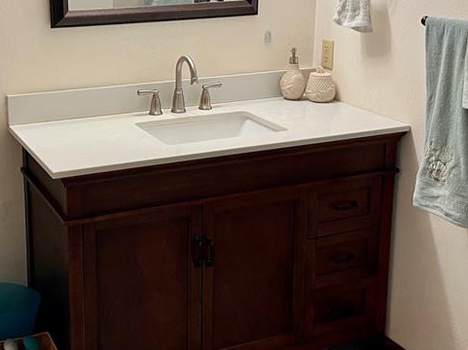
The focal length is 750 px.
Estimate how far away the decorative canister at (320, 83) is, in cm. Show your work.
Edge pixels: (320, 67), (320, 103)
Actual size ~ 14.1 cm
Apparent size = 103 - 67 = 36 px
Depth = focal length * actual size / apparent size = 750 * 14.1 / 36 = 293.8 cm
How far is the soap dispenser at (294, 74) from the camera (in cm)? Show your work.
Edge pixels: (293, 47), (293, 101)
Actual size ~ 21.2 cm
Apparent size = 101 - 47 = 54 px
Depth = focal length * actual size / apparent size = 750 * 21.2 / 54 = 294.4 cm
